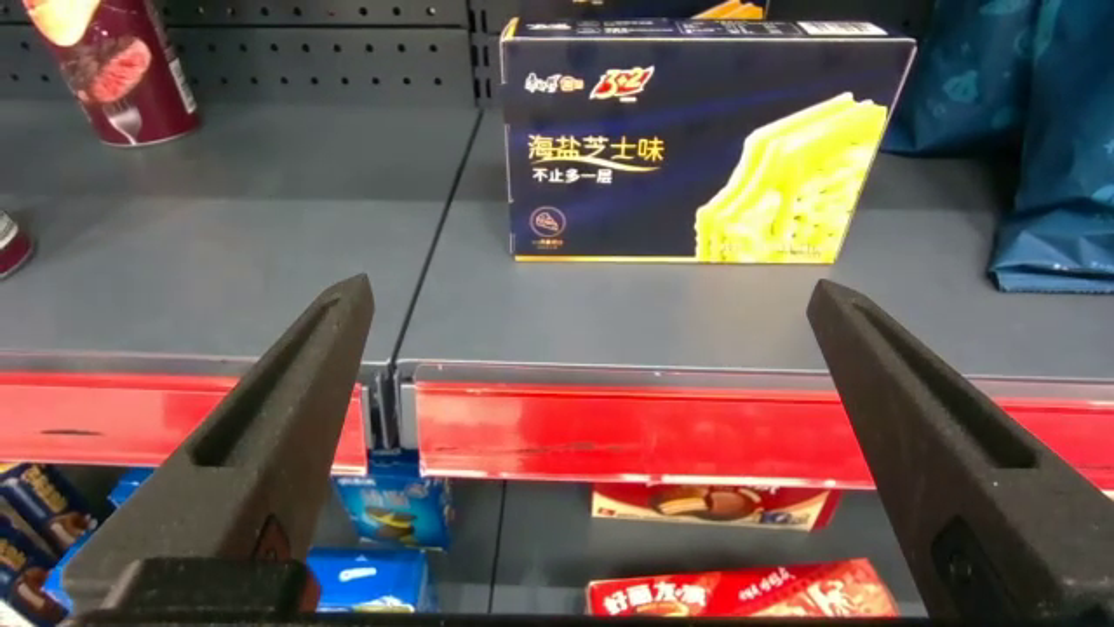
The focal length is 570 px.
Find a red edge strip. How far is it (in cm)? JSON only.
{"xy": [79, 418], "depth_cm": 23.8}
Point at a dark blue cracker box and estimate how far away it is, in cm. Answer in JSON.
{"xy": [698, 124], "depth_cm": 24.7}
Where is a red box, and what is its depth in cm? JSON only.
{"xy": [838, 589], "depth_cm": 46.7}
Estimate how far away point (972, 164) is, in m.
0.374
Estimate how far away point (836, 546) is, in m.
0.611
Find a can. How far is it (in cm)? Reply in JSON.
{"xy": [107, 33], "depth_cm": 35.9}
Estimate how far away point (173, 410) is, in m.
0.237
